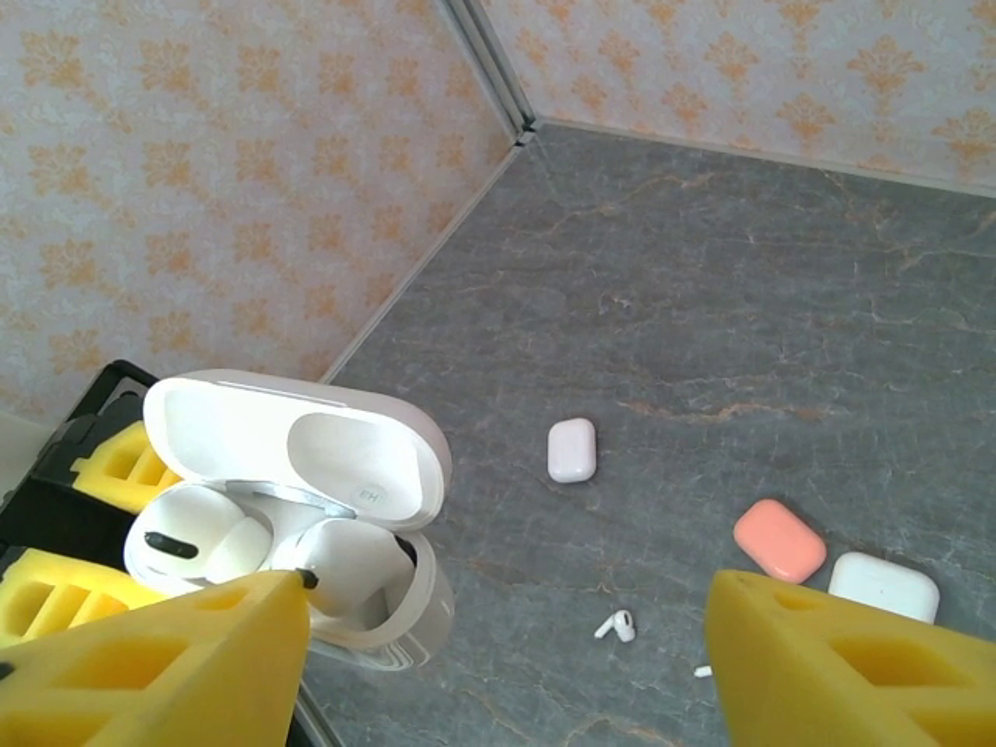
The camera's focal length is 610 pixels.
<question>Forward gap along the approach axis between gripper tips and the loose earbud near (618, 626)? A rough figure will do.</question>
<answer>0.26m.</answer>
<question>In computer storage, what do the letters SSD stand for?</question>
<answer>Solid-state drive</answer>
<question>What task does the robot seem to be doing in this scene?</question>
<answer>It seems to be handling or sorting earbuds and their charging cases.</answer>
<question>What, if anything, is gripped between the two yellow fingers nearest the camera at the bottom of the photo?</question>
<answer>Nothing is gripped between them; the gap is empty.</answer>
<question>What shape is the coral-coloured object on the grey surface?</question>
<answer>A rounded rectangle</answer>
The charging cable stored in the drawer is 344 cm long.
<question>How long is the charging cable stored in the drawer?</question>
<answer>344 cm</answer>
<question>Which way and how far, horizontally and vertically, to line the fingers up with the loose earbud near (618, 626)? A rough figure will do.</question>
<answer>0.09m to the right and 0.31m down.</answer>
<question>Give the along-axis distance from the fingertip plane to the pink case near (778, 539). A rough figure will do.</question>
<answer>0.27m.</answer>
